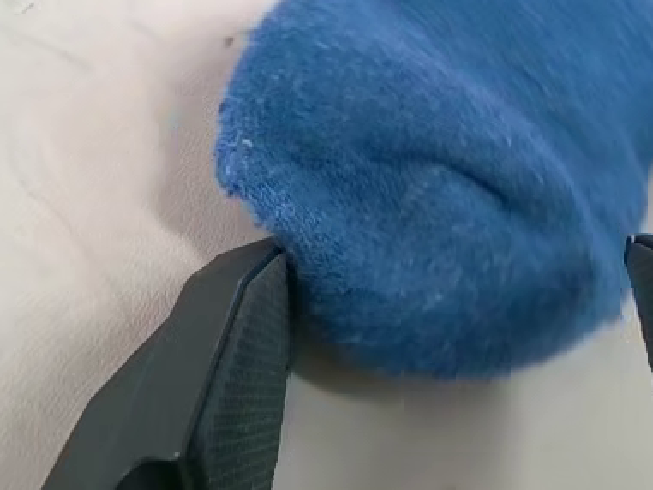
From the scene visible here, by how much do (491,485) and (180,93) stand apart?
0.076 m

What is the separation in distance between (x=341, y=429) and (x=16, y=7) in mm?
82

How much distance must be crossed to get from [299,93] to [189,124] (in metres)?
0.018

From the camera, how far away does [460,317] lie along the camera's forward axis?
100mm

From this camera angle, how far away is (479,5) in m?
0.126

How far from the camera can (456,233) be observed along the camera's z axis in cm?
9.9

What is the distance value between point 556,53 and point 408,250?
0.060m

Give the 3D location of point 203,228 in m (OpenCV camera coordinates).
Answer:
(-0.017, -0.002, 0.098)

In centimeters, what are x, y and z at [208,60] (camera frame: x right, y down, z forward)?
(-1.9, -3.0, 11.0)

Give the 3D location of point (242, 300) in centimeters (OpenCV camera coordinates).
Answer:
(-1.0, 0.7, 8.7)

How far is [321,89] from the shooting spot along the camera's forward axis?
9.9 cm

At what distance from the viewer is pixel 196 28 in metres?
0.113

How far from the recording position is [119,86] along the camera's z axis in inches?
4.22

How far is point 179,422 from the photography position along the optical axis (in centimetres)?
6.7

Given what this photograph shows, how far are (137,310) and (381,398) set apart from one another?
35 millimetres

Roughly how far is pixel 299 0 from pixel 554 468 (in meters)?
0.084

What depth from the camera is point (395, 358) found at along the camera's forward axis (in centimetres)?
10.0

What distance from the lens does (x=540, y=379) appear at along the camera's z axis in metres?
0.103
